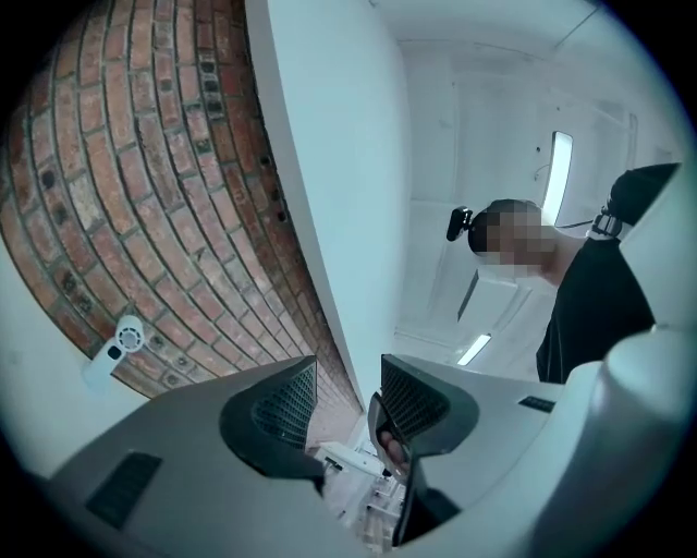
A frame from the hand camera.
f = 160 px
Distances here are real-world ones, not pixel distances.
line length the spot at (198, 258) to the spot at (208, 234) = 6.5 centimeters
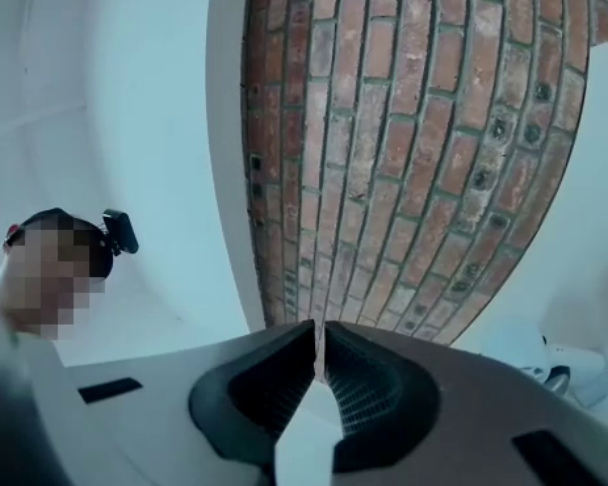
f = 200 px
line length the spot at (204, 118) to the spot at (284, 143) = 18.4 centimeters
